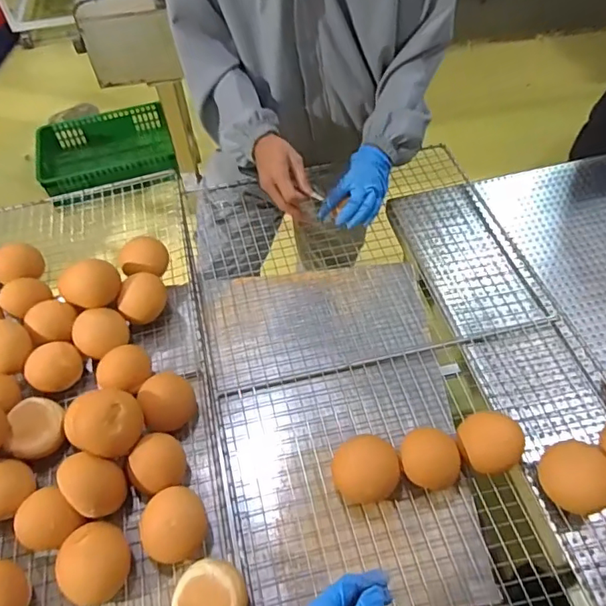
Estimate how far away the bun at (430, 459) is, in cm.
65.3
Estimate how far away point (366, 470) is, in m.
0.634
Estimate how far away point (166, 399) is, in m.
0.685
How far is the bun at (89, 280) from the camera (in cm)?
79.1
